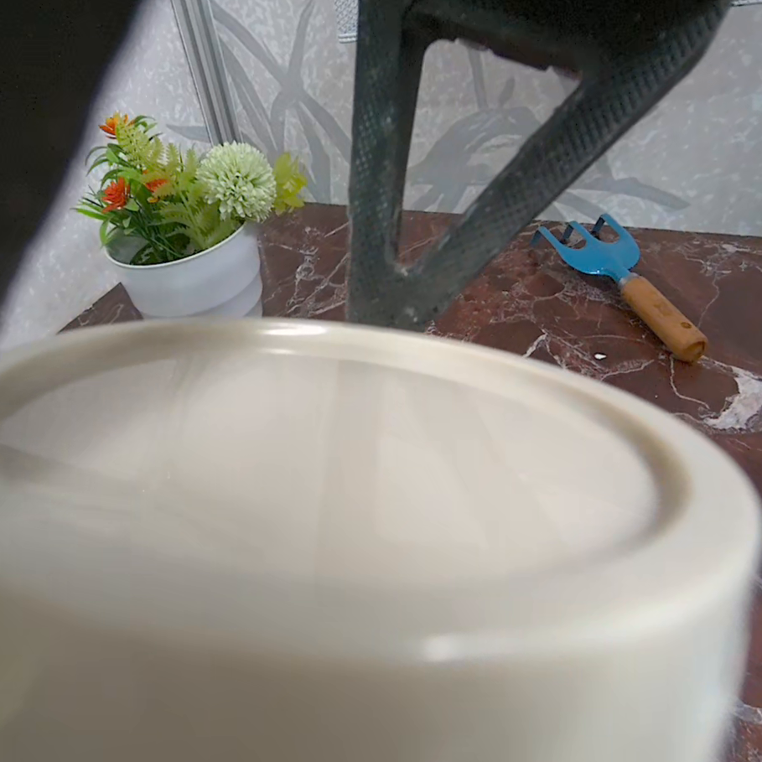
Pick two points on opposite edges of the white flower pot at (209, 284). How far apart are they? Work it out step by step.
True size: about 11.5 cm
Edge pixels: (120, 280), (260, 269)
Size in the image = sqrt((260 - 120)^2 + (280 - 269)^2) = 140 px
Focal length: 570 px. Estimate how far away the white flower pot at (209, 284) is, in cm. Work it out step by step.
Distance from the camera = focal length * true size / size in the image = 570 * 11.5 / 140 = 46.8 cm
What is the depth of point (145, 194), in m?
0.45
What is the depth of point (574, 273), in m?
0.53
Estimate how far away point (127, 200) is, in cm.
45.1
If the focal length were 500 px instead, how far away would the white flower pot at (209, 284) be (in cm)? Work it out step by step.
Distance from the camera = focal length * true size / size in the image = 500 * 11.5 / 140 = 41.1 cm
